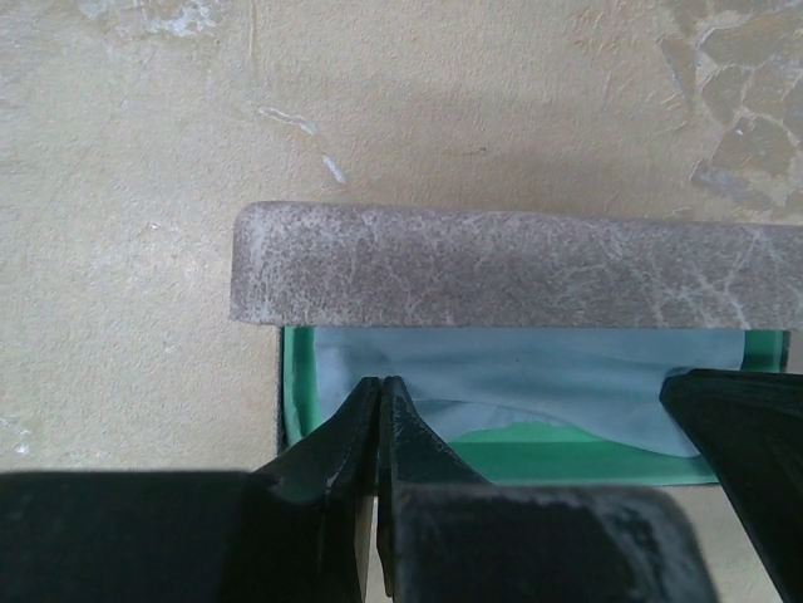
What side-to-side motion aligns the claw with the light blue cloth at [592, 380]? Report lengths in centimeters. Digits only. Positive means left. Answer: -6.9
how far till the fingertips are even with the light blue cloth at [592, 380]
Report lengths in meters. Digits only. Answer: 0.007
